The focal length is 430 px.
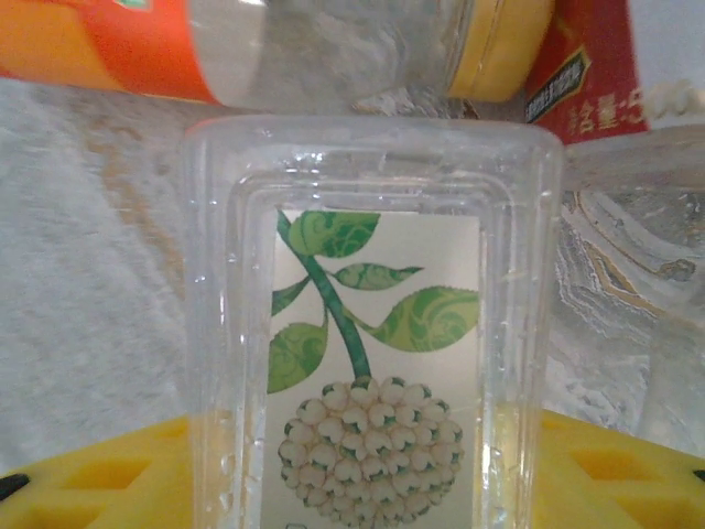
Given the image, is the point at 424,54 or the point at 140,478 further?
the point at 424,54

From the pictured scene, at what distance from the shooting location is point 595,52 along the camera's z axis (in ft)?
0.248

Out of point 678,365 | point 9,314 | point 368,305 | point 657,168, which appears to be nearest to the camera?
point 368,305

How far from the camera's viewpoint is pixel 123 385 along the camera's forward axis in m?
0.148

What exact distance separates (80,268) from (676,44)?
6.62 inches

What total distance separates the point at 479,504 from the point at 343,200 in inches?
1.90

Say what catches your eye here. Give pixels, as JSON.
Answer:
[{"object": "clear leaf-label bottle", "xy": [369, 276]}]

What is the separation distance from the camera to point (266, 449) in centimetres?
6.1

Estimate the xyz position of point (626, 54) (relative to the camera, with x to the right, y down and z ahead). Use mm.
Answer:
(45, -35, 71)

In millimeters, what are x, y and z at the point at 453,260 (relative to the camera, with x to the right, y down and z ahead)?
(14, -1, 60)

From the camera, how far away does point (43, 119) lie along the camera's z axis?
14.3cm

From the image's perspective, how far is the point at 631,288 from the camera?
0.423 ft

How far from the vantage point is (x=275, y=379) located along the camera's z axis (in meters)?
0.060

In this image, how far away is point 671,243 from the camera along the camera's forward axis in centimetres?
12.7

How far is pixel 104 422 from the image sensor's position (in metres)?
0.150

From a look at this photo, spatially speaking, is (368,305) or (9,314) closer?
(368,305)

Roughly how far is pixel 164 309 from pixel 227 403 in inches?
3.69

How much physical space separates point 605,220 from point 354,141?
101mm
